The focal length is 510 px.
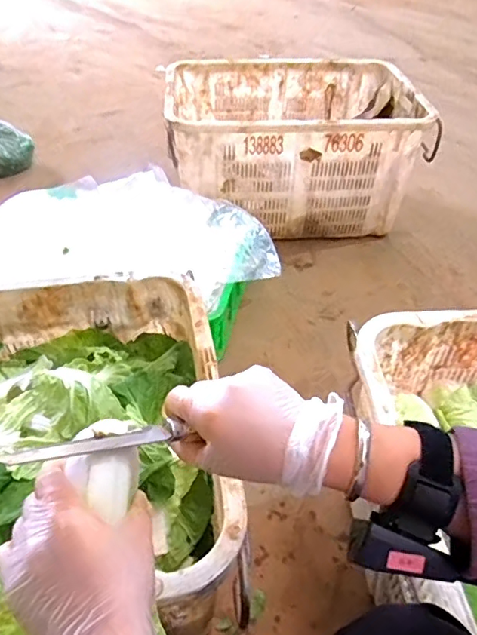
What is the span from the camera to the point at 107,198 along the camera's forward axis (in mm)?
1241

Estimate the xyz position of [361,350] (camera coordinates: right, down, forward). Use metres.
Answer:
(0.159, 0.043, 0.664)

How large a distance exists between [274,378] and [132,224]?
0.920 m

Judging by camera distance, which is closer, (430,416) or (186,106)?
(430,416)

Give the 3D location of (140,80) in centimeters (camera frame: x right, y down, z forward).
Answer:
(-45.2, -108.8, 235.8)

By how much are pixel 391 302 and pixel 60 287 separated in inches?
32.76

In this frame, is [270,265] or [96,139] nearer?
[270,265]

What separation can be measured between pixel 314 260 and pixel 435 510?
1109 millimetres

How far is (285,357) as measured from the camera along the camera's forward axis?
3.736ft

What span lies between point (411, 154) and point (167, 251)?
0.666 metres

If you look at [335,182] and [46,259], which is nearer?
[46,259]

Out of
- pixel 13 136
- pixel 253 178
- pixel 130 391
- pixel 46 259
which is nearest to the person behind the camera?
pixel 130 391

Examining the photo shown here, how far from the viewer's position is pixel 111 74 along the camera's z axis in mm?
2406

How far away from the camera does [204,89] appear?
1.550 meters

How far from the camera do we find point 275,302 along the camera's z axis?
1.259 meters

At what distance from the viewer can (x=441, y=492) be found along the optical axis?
32.5 cm

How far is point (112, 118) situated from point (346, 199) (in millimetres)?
1157

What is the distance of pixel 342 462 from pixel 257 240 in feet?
2.992

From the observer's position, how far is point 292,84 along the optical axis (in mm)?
1562

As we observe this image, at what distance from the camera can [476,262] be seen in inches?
56.87

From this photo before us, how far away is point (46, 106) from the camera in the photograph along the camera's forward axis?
6.868 ft

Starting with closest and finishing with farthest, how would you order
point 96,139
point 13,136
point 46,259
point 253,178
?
point 46,259
point 253,178
point 13,136
point 96,139

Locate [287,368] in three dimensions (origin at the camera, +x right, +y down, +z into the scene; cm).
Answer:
(10.8, 11.1, 111.8)
